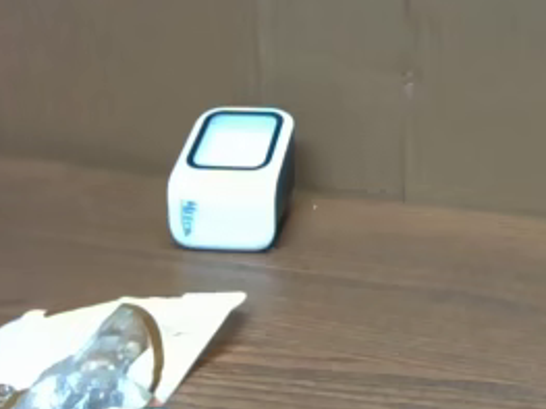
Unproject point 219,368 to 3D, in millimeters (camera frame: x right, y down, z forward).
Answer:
(-32, 102, 429)

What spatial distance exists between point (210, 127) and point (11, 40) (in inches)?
11.77

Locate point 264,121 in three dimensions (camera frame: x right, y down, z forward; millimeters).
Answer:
(-5, -74, 617)

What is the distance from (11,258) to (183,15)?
0.28 metres

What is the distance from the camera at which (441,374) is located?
403mm

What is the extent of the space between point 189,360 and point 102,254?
194mm

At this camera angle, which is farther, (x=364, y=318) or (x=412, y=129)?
(x=412, y=129)

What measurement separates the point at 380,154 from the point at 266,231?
0.511ft

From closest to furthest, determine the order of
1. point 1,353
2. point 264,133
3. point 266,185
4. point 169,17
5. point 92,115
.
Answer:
point 1,353, point 266,185, point 264,133, point 169,17, point 92,115

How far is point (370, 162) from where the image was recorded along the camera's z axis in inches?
25.84

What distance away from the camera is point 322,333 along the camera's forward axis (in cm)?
45.5

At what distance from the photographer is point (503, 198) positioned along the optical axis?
0.61 metres

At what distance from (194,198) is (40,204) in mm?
205

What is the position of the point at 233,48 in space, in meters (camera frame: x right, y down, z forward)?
(-0.035, -0.151, 0.673)

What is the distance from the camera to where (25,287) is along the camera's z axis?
54.6cm

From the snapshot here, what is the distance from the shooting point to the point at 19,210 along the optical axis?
68.7 centimetres

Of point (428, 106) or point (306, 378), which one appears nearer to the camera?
point (306, 378)

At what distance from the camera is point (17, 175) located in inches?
30.76

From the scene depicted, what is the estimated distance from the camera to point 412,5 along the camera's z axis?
58.1cm

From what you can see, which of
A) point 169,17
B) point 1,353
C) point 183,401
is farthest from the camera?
point 169,17

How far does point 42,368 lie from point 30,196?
342 millimetres

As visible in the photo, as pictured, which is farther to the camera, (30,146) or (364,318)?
(30,146)

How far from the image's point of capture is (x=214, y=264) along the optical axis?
0.56 metres
